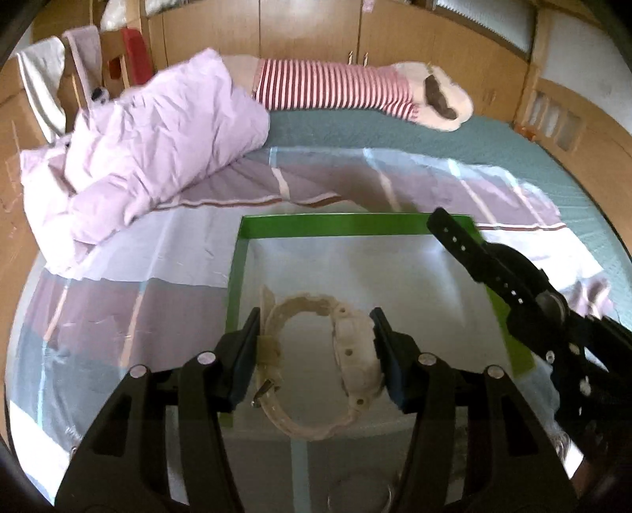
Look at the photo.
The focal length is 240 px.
### How far away from the viewer does the spot at (448,335) sit? Give it in inches. Number only.
9.1

### Where along the depth axis is the spot at (245,260), counting from the camera? Give it in inches. Number only.
9.6

### Let me know the depth of the spot at (363,60). Give it in inches. Number only.
29.2

